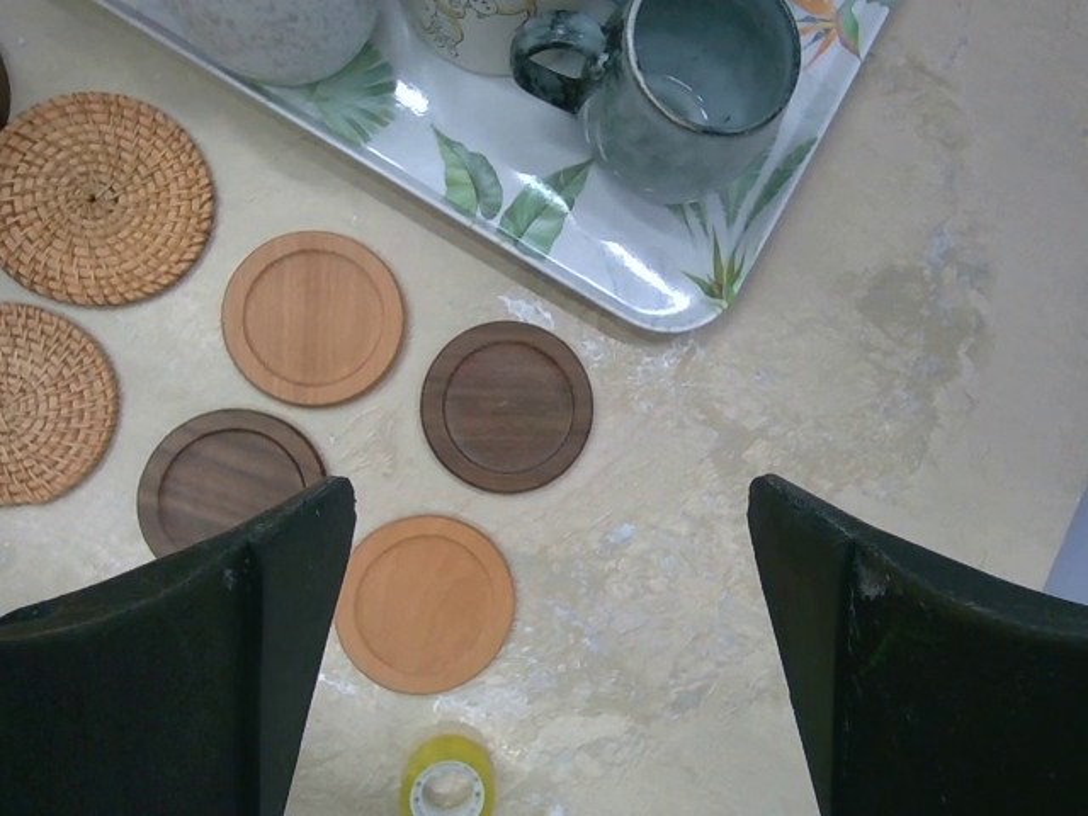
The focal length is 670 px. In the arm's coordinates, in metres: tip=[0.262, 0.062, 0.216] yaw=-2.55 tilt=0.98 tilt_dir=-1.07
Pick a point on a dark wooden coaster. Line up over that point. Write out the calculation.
Dark wooden coaster: at (507, 391)
Going straight down, the gripper lands at: (498, 479)
Offset right in the image ≈ 0.004 m
Offset up in the image ≈ 0.045 m
Image right, in the arm's axes = (cos(yaw), sin(yaw)) = (cos(-2.55), sin(-2.55)) = (-0.830, -0.558)
Image up, in the arm's axes = (-sin(yaw), cos(yaw)) = (0.558, -0.830)
Move = offset right · image right + offset up · image up = 0.004 · (-0.830, -0.558) + 0.045 · (0.558, -0.830) = (0.022, -0.040) m
Target = tip + move = (0.262, 0.062) + (0.022, -0.040) = (0.284, 0.022) m
Length of the move = √(0.022² + (-0.040)²) = 0.046 m
Lined up before moving (within 0.02 m)? 0.046 ≥ 0.02, so no
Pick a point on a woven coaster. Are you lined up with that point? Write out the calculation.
Woven coaster: at (107, 199)
Going straight down, the gripper lands at: (498, 479)
Offset right in the image ≈ -0.194 m
Offset up in the image ≈ 0.138 m
Image right, in the arm's axes = (cos(yaw), sin(yaw)) = (cos(-2.55), sin(-2.55)) = (-0.830, -0.558)
Image up, in the arm's axes = (-sin(yaw), cos(yaw)) = (0.558, -0.830)
Move = offset right · image right + offset up · image up = -0.194 · (-0.830, -0.558) + 0.138 · (0.558, -0.830) = (0.238, -0.006) m
Target = tip + move = (0.262, 0.062) + (0.238, -0.006) = (0.500, 0.056) m
Length of the move = √(0.238² + (-0.006)²) = 0.238 m
Lined up (within 0.02 m)? 0.238 ≥ 0.02, so no
